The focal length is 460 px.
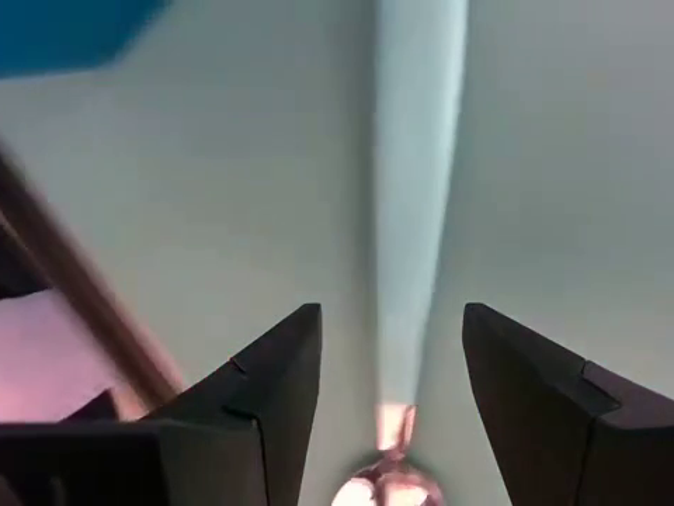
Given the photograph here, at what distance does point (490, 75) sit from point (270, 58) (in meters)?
0.06

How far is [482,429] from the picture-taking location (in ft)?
0.45

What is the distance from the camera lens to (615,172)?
0.342 ft

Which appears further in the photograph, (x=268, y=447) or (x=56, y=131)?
(x=56, y=131)

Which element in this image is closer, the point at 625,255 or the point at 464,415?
the point at 625,255

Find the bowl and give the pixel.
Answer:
(388, 488)

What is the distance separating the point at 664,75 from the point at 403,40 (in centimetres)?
5.8

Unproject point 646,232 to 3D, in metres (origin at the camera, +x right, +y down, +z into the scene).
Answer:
(0.075, -0.005, 0.107)

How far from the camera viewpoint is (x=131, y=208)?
144 mm

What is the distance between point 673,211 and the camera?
103 millimetres

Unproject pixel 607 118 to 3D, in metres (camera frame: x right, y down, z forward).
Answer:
(0.062, -0.031, 0.101)

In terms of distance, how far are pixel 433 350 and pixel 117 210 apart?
4.18 inches

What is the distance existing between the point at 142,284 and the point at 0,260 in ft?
0.18

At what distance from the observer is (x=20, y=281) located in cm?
16.4

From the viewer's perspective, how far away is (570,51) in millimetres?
99

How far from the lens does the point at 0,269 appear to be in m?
0.17

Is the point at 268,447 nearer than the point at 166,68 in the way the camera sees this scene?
Yes

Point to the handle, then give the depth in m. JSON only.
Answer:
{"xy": [414, 183], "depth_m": 0.114}

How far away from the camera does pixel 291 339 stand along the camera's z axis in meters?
0.08
